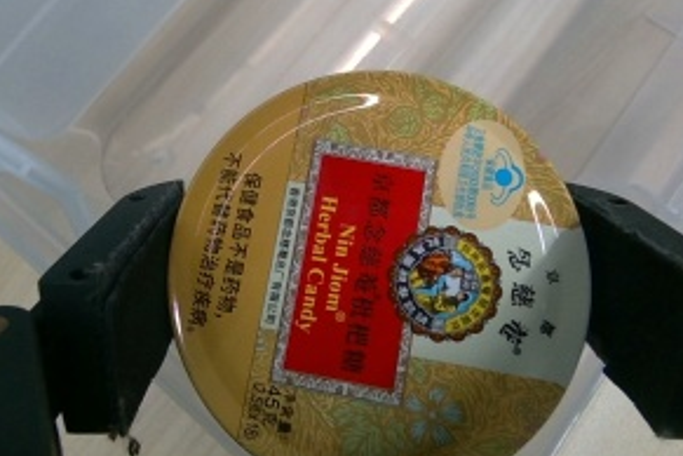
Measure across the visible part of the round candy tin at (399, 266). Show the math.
Actual span ≈ 6.6 cm
Opposite edges: (172, 266), (587, 266)
Apparent span = 587 - 172 = 415 px
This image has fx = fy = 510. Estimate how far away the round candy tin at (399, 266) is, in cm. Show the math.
Depth = focal length · actual span / apparent span = 510 · 6.6 / 415 = 8.1 cm
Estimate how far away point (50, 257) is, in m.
0.22
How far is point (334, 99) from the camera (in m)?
0.08
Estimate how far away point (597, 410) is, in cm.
19.5
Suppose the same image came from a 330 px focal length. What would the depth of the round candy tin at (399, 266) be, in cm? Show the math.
Depth = focal length · actual span / apparent span = 330 · 6.6 / 415 = 5.2 cm
